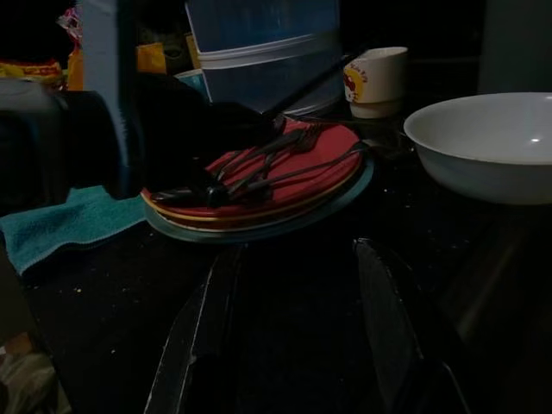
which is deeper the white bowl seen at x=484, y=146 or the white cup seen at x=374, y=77 the white cup
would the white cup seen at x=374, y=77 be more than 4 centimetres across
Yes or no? yes
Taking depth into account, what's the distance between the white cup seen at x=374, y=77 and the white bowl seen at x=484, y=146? 18.3 centimetres
